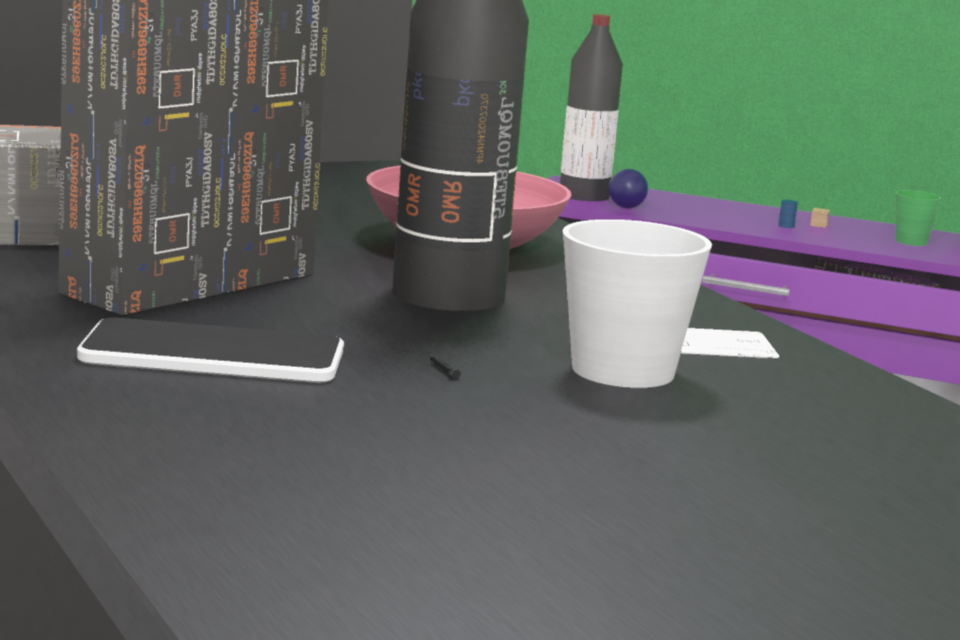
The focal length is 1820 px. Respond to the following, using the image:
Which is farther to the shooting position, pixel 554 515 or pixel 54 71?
pixel 54 71

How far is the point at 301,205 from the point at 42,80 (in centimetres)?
45.5

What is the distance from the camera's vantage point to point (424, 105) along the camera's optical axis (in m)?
1.153

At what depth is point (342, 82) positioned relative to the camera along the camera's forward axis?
5.570 ft

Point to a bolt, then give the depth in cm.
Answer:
[446, 367], 104.9 cm

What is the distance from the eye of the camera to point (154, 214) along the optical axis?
3.651 ft

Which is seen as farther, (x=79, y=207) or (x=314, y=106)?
(x=314, y=106)

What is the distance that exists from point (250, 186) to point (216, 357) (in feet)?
0.611

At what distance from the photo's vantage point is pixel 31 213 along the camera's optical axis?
1.249 meters

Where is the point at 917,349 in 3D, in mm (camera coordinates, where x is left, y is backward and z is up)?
(-683, -2842, -46)

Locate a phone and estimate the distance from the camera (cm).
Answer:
(212, 350), 103.2 cm

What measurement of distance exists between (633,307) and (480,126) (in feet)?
0.610

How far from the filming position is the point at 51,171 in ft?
4.081

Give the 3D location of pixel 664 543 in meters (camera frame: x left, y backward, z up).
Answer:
(-0.084, -0.833, -0.102)

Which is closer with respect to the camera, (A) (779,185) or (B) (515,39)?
(B) (515,39)

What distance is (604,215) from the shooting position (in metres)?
3.024

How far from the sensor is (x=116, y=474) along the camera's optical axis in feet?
2.827

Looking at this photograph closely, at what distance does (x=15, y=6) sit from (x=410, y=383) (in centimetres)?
68.9

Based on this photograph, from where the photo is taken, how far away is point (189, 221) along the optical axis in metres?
1.137
